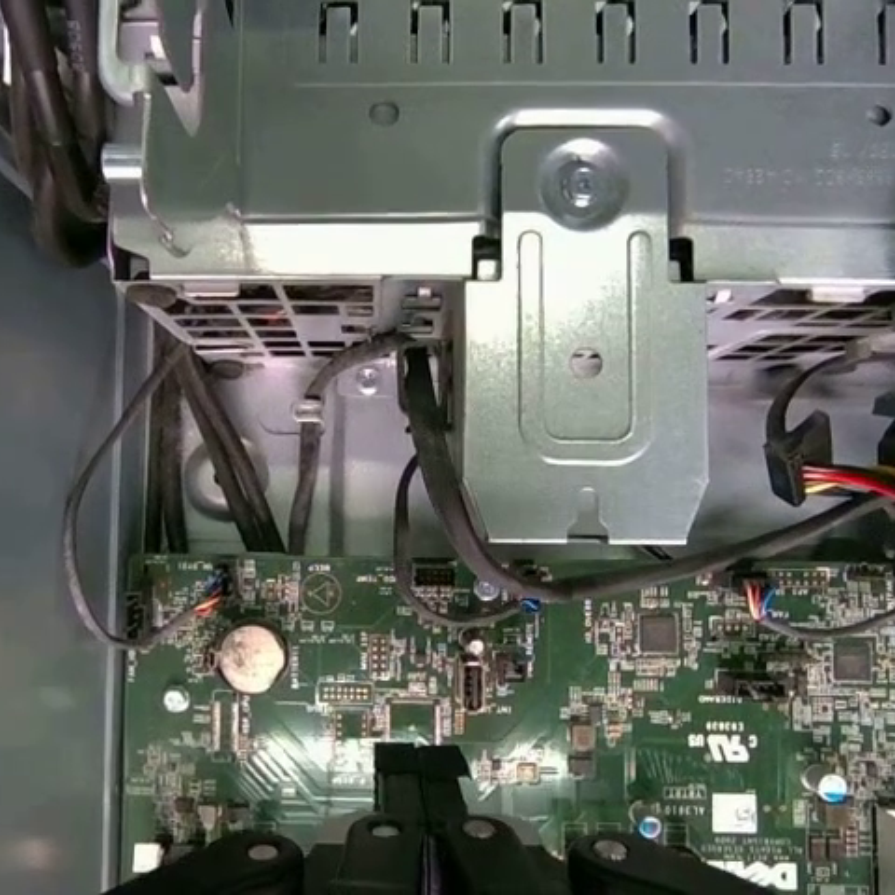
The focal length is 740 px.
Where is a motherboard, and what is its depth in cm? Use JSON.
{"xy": [649, 713], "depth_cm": 22.1}
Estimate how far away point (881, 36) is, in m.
0.149
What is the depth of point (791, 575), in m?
0.223
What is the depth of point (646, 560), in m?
0.231
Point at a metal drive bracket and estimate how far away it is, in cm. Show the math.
Pixel: (578, 344)
Opposite edges: (580, 129), (580, 537)
Apparent span = 537 - 129 = 408 px
Real span ~ 8.2 cm
Depth = focal length * real span / apparent span = 740 * 8.2 / 408 = 14.9 cm
